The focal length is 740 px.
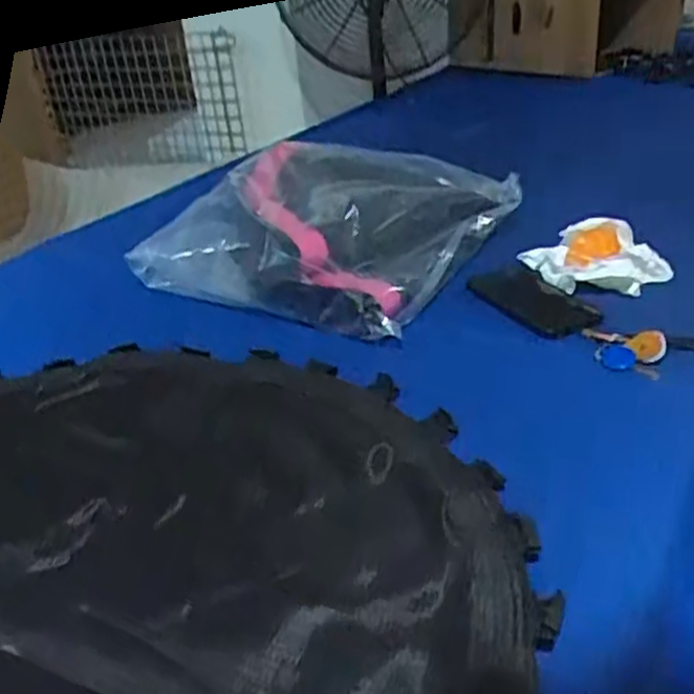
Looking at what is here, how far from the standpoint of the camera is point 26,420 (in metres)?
0.736

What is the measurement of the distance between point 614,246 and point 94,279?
69.4cm

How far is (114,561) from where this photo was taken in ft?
1.788

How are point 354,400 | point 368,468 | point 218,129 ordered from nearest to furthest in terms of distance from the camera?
point 368,468, point 354,400, point 218,129

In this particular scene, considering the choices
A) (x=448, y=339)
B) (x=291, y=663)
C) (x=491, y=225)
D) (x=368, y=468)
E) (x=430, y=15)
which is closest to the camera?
(x=291, y=663)

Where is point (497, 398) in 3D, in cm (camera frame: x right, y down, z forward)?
(15.3, 5.3, 74.8)

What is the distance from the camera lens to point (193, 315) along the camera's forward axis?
3.255 ft

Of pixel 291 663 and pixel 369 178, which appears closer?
pixel 291 663

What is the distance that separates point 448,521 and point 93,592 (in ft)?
0.838

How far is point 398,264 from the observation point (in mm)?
863

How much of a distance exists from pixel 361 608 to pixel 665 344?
407mm

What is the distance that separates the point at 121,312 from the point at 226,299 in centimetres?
24.5

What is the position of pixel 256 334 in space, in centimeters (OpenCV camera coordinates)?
(-11.3, -1.5, 91.9)

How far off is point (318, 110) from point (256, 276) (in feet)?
4.697

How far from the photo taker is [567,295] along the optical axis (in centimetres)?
85.1

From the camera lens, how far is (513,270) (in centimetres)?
90.2

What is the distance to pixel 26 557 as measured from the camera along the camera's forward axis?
56.6 cm

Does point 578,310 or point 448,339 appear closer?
point 448,339

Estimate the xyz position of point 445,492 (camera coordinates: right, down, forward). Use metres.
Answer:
(0.074, 0.109, 0.552)

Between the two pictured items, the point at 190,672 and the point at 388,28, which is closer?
the point at 190,672

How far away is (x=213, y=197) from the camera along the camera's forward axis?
970 mm

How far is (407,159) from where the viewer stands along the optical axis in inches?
39.50

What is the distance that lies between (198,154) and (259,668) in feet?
7.190
